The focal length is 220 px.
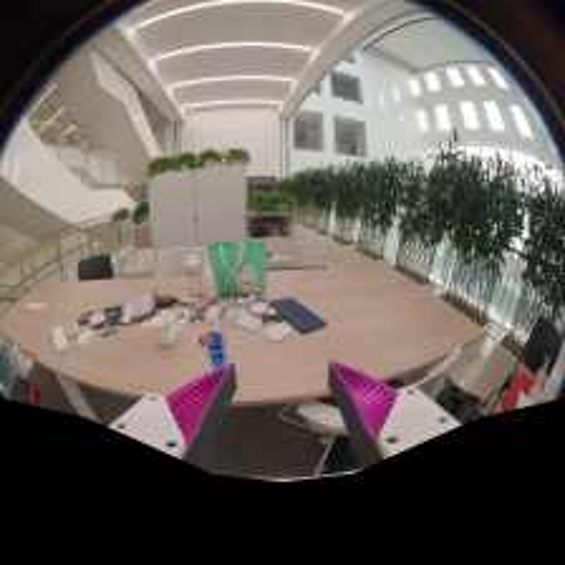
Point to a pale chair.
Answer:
[316, 417]

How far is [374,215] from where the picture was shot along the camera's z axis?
10.135 feet

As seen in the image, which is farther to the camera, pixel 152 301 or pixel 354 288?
pixel 354 288

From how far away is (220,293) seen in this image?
111.8 cm

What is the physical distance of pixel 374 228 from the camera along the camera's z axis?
315.5 cm

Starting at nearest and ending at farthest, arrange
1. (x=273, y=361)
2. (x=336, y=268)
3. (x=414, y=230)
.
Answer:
(x=273, y=361)
(x=336, y=268)
(x=414, y=230)

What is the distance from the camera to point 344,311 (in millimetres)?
961

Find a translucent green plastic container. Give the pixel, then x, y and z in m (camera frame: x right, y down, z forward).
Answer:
(238,266), at (-0.223, -0.074, 1.062)

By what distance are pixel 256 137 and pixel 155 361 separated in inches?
296.13

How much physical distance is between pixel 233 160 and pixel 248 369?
126.79 inches

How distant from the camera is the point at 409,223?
7.868 ft

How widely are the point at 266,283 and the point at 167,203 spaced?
2626 millimetres

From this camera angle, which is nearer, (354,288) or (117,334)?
(117,334)

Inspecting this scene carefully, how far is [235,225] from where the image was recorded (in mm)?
3177

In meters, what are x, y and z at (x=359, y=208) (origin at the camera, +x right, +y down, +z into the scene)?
(1.256, -1.217, 3.380)

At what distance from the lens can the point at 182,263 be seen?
143.3 centimetres

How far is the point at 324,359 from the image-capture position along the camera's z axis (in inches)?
26.23

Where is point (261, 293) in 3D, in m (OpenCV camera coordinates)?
(-0.118, 0.065, 1.135)

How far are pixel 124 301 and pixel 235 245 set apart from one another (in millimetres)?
719
